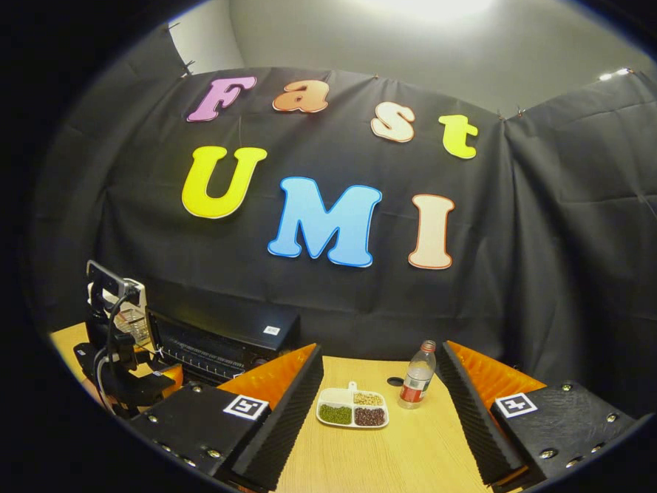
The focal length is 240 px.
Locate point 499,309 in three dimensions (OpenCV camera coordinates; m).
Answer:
(0.628, 0.274, 0.689)

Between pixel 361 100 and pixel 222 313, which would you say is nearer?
pixel 222 313

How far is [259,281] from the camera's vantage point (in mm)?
724

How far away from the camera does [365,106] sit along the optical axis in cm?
81.2

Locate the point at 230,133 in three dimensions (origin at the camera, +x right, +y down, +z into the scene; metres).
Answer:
(-0.415, -0.497, 0.795)

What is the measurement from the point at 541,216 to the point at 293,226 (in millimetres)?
886

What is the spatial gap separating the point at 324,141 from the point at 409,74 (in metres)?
0.896

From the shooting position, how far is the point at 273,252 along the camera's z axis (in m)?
0.733

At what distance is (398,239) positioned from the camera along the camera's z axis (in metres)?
0.740

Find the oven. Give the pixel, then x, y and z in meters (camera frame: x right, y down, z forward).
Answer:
(222, 339), at (-0.200, 0.185, 0.371)

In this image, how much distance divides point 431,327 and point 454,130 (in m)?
0.924

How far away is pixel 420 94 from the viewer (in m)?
0.837

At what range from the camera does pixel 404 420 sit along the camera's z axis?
341 millimetres

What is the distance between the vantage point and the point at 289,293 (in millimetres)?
718

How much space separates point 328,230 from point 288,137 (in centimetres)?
43.1

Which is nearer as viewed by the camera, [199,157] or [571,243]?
[571,243]

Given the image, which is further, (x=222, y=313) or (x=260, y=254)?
(x=260, y=254)

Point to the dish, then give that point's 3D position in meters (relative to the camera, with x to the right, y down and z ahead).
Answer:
(352, 409), at (0.025, 0.374, 0.374)

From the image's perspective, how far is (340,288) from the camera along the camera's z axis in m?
0.719
